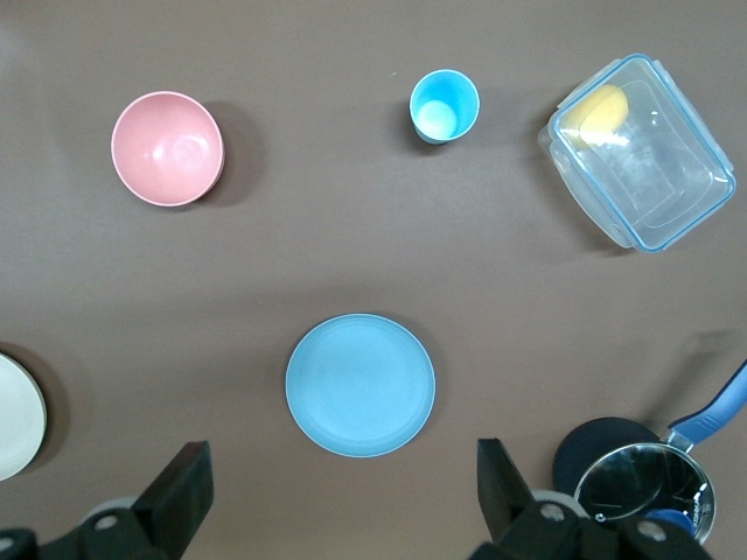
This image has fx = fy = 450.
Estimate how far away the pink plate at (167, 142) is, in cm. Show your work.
Physical span ≈ 13.7 cm
Edge pixels: (128, 187), (205, 110)
Span in pixels = sqrt((205 - 128)^2 + (187 - 110)^2) = 109 px
Depth = focal length * physical span / span in pixels = 450 * 13.7 / 109 = 56.6 cm
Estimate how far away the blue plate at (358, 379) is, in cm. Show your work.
Physical span ≈ 20.1 cm
Edge pixels: (286, 385), (434, 385)
Span in pixels = 434 - 286 = 148 px
Depth = focal length * physical span / span in pixels = 450 * 20.1 / 148 = 61.1 cm
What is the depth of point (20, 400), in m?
0.613
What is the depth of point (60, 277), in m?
0.617
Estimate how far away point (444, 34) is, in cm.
56.5
